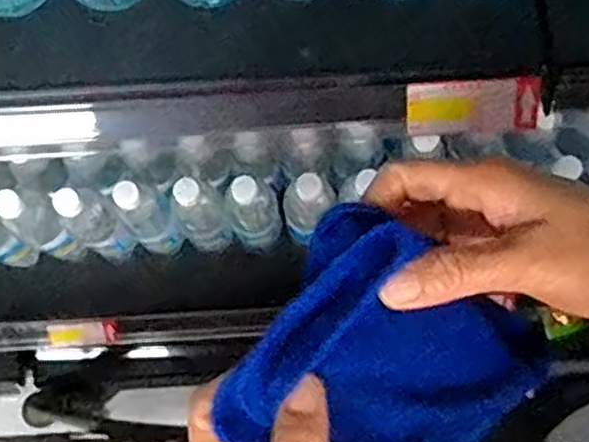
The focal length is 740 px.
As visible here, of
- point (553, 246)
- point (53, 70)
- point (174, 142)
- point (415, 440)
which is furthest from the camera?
point (174, 142)

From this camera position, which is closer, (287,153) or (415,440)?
(415,440)

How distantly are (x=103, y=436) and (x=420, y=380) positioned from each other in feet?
2.551

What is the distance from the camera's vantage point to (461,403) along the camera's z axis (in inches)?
12.93

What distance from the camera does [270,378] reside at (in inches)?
12.26

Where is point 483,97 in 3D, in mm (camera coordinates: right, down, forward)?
(131, -86, 508)

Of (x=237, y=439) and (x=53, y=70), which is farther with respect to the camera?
(x=53, y=70)

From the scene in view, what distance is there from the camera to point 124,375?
4.484ft

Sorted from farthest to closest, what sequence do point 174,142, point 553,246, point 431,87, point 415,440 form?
point 174,142 → point 431,87 → point 415,440 → point 553,246

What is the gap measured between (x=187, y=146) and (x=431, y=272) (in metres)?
0.640

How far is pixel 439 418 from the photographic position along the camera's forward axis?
0.326m

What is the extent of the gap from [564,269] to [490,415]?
0.267 ft

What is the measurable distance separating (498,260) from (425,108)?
0.231m

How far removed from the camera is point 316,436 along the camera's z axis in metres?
0.297

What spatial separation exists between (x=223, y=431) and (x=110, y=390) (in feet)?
3.740

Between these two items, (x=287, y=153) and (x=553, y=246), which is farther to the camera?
(x=287, y=153)

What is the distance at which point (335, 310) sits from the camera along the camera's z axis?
0.315 m

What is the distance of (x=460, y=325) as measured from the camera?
0.320m

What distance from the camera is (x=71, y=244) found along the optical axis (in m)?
0.992

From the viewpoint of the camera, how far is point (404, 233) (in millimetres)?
310

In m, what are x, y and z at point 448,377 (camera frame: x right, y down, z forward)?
(0.068, 0.069, 0.324)

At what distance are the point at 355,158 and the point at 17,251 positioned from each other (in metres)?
0.454

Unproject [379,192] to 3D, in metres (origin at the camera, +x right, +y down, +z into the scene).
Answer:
(0.039, -0.013, 0.336)
